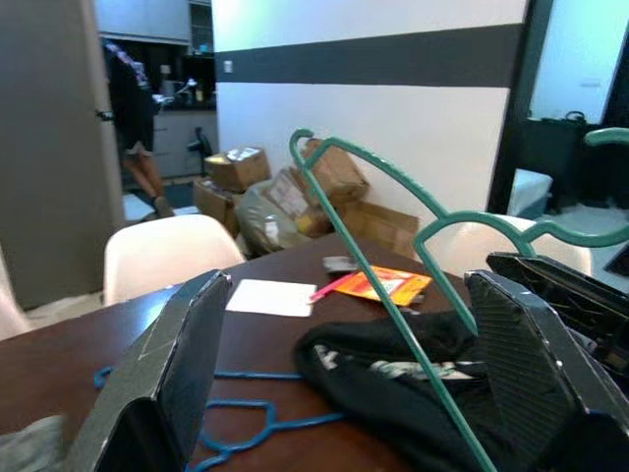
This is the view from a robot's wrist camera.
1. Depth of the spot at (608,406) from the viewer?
6.4 centimeters
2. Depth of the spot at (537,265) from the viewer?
20.8 centimeters
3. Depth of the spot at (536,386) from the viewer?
7.7 centimeters
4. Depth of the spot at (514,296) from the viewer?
9.0 centimeters
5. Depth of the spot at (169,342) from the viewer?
7.6 centimeters
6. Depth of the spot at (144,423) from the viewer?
6.7 centimeters
